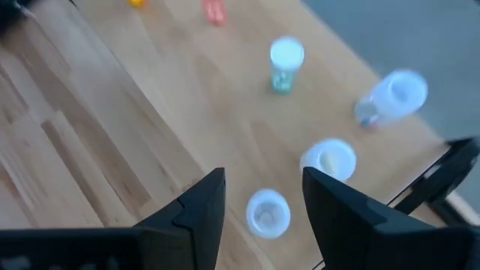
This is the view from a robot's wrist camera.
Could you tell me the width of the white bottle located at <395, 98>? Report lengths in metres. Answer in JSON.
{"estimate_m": 0.031}
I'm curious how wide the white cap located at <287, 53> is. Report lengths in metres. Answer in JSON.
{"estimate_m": 0.026}
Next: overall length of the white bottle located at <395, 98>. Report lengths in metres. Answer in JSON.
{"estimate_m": 0.067}
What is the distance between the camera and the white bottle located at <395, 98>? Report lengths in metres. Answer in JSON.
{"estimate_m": 0.181}
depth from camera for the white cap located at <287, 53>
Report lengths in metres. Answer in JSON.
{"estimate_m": 0.189}
